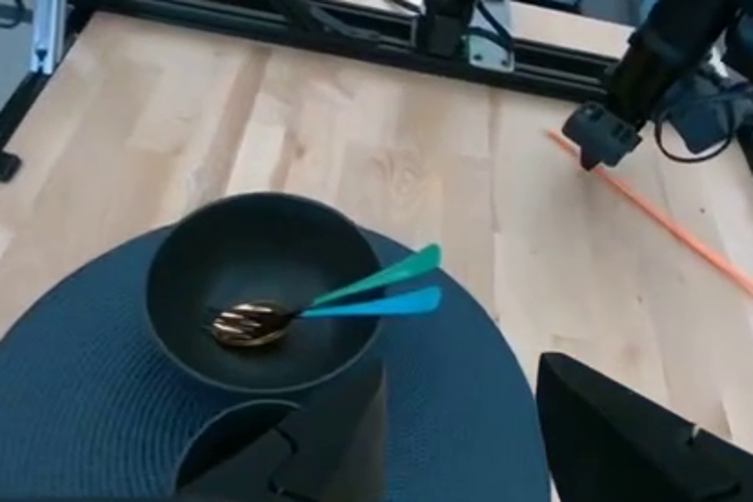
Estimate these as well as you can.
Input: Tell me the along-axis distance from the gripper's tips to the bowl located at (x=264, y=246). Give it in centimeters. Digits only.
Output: 30.9
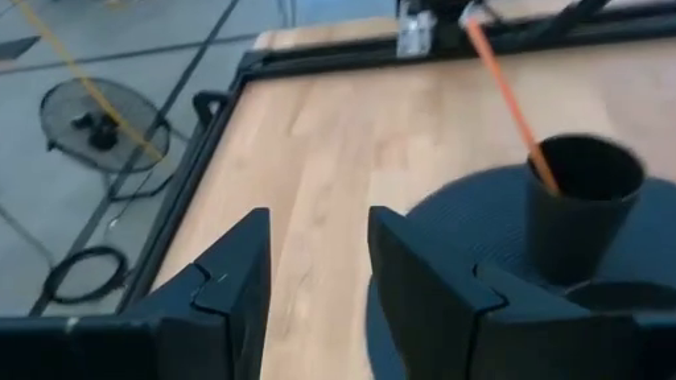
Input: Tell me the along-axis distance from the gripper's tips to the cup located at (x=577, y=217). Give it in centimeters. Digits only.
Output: 18.5
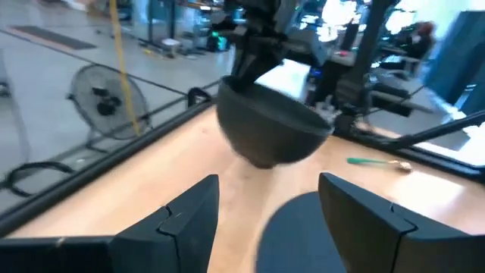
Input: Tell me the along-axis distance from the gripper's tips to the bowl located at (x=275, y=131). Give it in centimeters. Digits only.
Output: 13.8
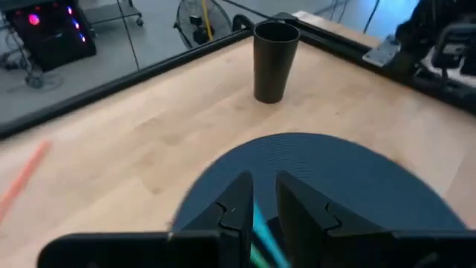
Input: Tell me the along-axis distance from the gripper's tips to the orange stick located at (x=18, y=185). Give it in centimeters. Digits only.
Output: 19.7
